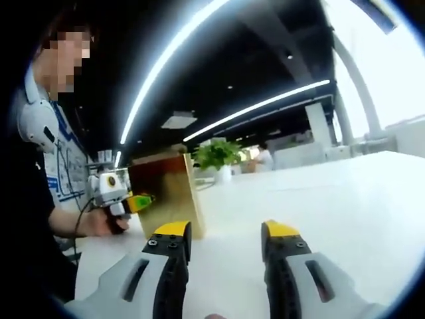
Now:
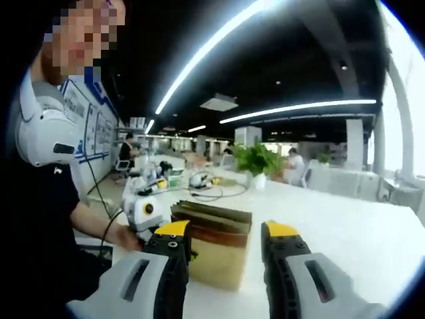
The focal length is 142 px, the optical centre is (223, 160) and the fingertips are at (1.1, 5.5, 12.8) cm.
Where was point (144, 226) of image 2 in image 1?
[110, 196]
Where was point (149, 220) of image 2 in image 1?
[114, 192]
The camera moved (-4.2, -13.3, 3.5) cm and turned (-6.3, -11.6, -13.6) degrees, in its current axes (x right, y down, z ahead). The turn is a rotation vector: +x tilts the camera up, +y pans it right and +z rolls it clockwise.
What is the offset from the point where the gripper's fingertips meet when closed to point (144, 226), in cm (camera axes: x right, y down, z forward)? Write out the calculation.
Same point in image 1: (110, 196)
Lens distortion: too large to triangulate
Depth by eye ≈ 23.0 cm
Right of the camera ≈ -15.9 cm
Down from the camera ≈ 13.3 cm
Offset = (right, down, depth) − fingertips = (-15.9, 13.3, 23.0) − (1.1, 5.5, 12.8) = (-17.0, 7.8, 10.2) cm
Is that point where the fingertips would close? no
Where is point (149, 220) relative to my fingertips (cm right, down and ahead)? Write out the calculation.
Same point in image 1: (114, 192)
Lens distortion: too large to triangulate
Depth by eye ≈ 24.3 cm
Right of the camera ≈ -15.3 cm
Down from the camera ≈ 12.6 cm
Offset = (right, down, depth) − fingertips = (-15.3, 12.6, 24.3) − (1.1, 5.5, 12.8) = (-16.4, 7.1, 11.5) cm
Is that point where the fingertips would close? no
